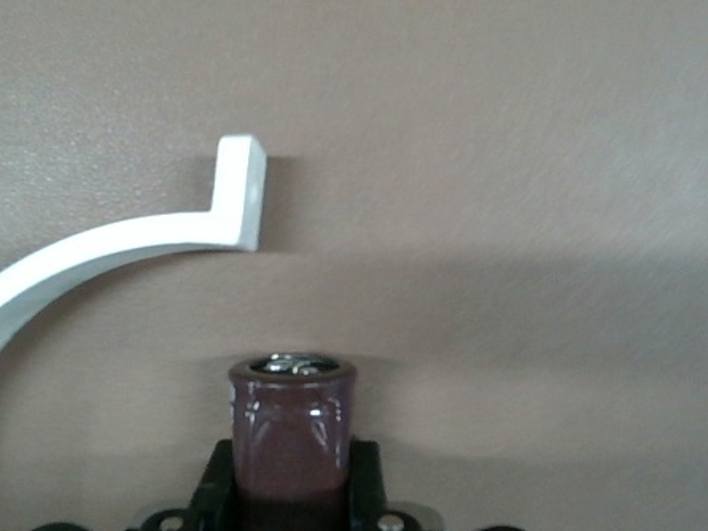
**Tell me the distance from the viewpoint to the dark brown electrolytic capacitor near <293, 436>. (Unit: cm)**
13.2 centimeters

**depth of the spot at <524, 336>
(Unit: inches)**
6.5 inches

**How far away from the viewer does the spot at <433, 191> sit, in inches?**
6.4 inches

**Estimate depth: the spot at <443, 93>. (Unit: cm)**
16.3 centimeters

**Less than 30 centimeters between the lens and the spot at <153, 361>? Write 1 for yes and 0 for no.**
1

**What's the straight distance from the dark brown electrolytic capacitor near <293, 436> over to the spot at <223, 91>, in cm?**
9.0 centimeters

